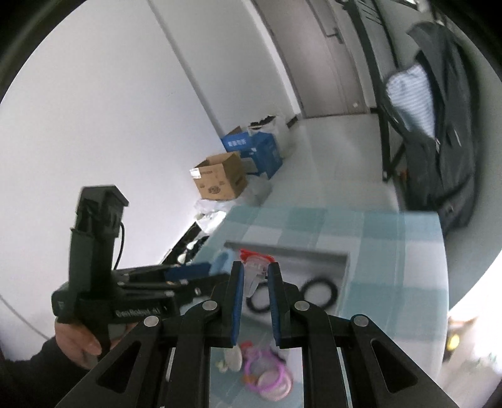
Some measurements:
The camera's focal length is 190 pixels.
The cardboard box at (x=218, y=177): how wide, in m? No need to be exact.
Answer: 0.30 meters
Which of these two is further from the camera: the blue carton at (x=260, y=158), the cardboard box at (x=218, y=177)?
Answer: The blue carton
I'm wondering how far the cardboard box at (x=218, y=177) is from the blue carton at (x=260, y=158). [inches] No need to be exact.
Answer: 16 inches
